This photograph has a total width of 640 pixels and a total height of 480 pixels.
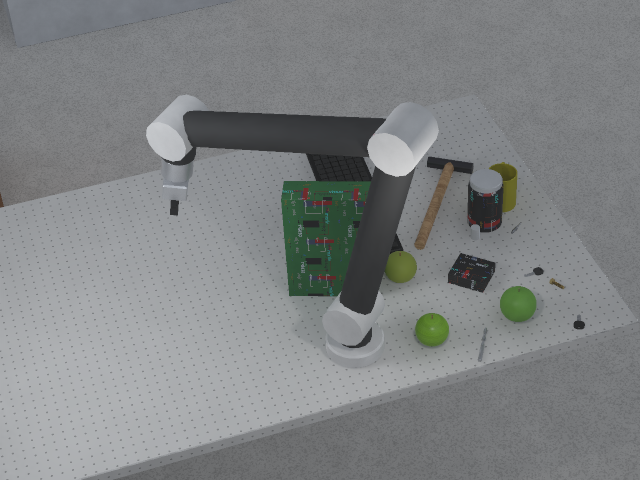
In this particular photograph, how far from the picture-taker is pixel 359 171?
349.7 cm

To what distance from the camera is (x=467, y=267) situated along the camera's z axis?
10.517ft

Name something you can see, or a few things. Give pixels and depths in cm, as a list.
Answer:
- hammer (439, 193): 340.8 cm

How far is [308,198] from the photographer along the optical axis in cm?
302.1

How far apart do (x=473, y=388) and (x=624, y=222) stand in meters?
0.829

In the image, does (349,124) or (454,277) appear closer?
(349,124)

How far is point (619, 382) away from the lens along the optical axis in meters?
3.881

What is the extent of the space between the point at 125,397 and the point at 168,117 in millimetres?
591

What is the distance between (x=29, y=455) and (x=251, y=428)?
17.58 inches

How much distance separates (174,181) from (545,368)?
1394 millimetres

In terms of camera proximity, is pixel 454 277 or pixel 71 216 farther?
pixel 71 216

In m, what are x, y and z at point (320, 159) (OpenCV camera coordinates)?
(0.001, -0.197, 3.544)

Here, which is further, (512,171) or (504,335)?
(512,171)

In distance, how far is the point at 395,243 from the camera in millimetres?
3295

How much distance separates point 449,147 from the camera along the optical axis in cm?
357.8

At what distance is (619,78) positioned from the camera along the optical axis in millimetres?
4922

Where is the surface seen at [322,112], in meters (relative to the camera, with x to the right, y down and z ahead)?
(0.008, -0.428, 4.857)

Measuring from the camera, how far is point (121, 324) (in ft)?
10.379
